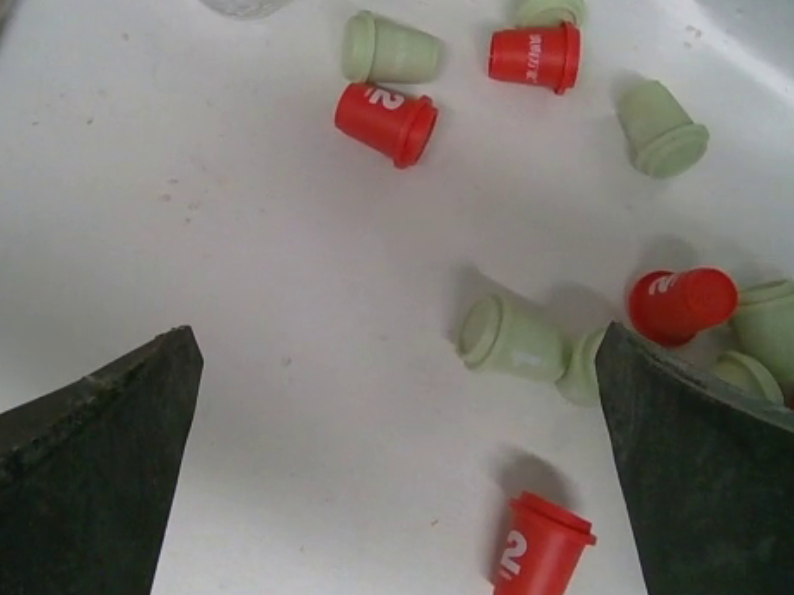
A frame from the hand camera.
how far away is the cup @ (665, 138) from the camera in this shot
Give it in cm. 32.4cm.
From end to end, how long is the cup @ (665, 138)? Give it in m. 0.050m.
